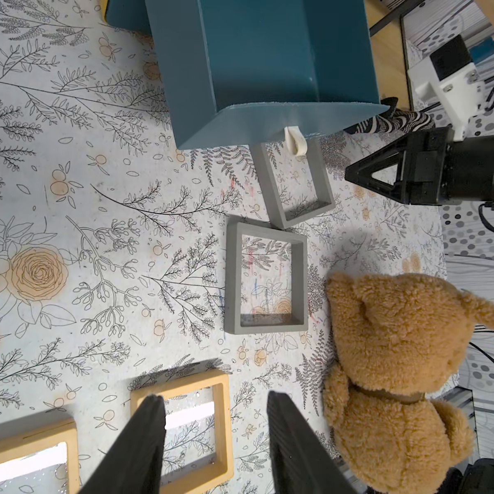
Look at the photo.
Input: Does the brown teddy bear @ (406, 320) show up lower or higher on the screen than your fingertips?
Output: higher
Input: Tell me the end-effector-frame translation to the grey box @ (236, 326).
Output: right by 0.025 metres, down by 0.108 metres, forward by 0.158 metres
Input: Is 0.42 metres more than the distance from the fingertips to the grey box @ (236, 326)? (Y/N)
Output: Y
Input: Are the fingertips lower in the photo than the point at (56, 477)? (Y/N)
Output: N
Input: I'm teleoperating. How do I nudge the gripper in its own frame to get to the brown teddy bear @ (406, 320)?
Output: right by 0.219 metres, down by 0.120 metres, forward by 0.181 metres
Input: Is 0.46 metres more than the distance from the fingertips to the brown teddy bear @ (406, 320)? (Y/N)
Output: Y
